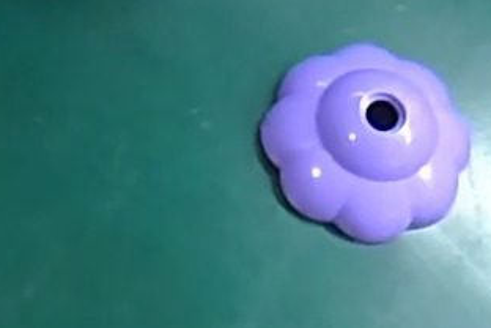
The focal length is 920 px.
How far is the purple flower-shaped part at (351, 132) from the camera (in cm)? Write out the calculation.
Opposite edges: (259, 140), (470, 140)
Real size ≈ 8.9 cm
Size in the image = 470 − 259 = 211 px
Depth = focal length × real size / size in the image = 920 × 8.9 / 211 = 38.8 cm
